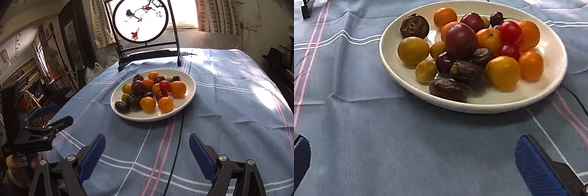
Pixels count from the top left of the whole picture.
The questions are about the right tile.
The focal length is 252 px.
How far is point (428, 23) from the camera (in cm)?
38.6
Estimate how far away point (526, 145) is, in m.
0.10
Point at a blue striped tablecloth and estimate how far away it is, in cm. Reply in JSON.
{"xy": [374, 146], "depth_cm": 24.2}
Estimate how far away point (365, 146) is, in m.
0.24
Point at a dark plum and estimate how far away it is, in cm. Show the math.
Location: (460, 41)
Opposite edges: (444, 41), (477, 41)
Apparent span = 477 - 444 = 33 px
Real span ~ 3.9 cm
Distance = focal length * real span / apparent span = 252 * 3.9 / 33 = 29.8 cm
